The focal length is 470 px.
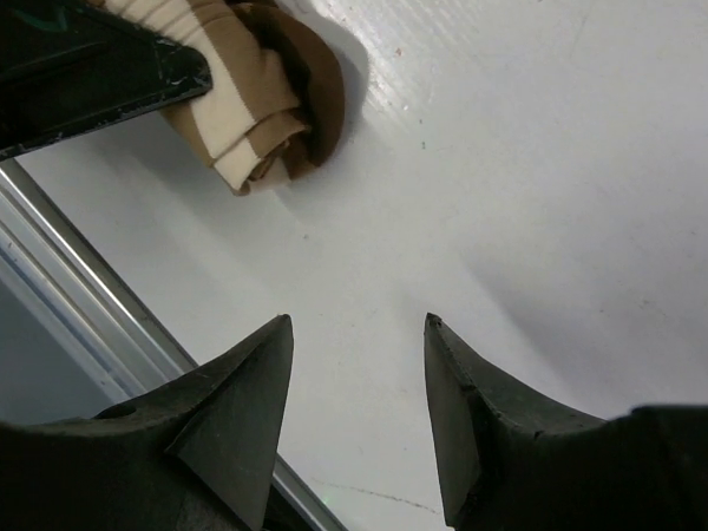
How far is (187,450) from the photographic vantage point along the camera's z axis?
0.07 metres

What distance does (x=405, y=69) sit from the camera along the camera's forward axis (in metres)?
0.20

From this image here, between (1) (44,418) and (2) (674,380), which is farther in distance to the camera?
(1) (44,418)

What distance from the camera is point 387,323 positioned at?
24.6 cm

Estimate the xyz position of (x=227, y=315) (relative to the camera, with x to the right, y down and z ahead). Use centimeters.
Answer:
(-7.9, 3.1, 29.2)

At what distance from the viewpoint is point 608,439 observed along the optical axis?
0.04 meters

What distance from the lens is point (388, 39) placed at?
0.19 m

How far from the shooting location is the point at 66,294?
34.8cm

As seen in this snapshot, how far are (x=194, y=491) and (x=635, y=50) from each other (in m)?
0.19

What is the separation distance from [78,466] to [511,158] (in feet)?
0.60

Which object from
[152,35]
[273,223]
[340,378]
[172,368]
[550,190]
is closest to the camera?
[152,35]

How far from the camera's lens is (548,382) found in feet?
0.73

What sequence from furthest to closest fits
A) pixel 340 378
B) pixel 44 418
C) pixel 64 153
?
pixel 44 418 → pixel 64 153 → pixel 340 378

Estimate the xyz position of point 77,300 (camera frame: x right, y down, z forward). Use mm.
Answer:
(-203, 26, 345)

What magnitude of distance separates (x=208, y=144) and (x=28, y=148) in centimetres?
6.1

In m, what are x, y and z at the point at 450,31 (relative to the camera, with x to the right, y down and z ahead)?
(0.038, -0.093, 0.182)

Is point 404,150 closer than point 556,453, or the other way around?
point 556,453

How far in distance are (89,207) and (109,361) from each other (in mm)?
123

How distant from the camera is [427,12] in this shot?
183 millimetres

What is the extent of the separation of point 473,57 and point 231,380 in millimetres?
156

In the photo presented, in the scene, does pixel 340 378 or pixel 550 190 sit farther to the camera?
pixel 340 378

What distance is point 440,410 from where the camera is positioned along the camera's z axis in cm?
11.0

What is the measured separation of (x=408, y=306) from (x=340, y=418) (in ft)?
0.32
